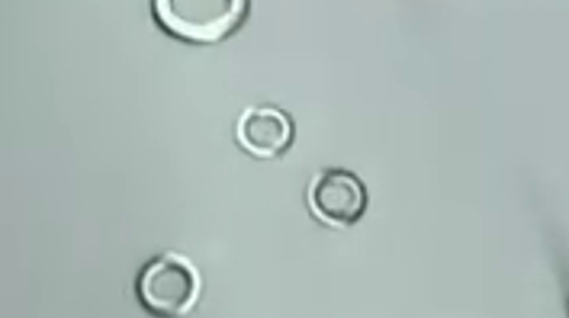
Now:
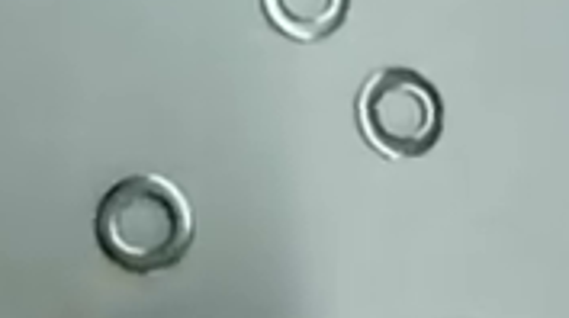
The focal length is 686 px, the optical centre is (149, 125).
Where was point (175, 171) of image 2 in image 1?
[186, 250]
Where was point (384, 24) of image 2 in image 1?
[321, 141]
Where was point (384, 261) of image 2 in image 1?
[336, 295]
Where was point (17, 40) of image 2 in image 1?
[70, 172]
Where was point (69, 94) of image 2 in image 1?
[109, 205]
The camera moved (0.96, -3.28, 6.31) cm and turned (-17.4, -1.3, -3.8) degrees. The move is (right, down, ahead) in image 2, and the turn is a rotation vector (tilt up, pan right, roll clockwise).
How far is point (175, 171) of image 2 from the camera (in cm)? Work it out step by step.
Match in image 1: (186, 250)
Lens distortion: small
Corrected for the turn = (186, 250) rotated by (17.4, 1.3, 3.8) degrees = (200, 43)
Shift in y = 43 − 171 = -128 px
Pixels from centre = 43 − 125 = -82 px
Depth = (focal length × move down − pixels from centre × move ahead) / shift = (686 × (-3.28) − (-82) × 6.31) / (-128) = (-2250.08 − (-517.42)) / (-128) = -1732.66 / (-128) = 13.5 cm
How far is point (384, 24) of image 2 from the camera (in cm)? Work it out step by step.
Match in image 1: (321, 141)
Lens distortion: too large to triangulate
Estimated depth ≈ 14.0 cm
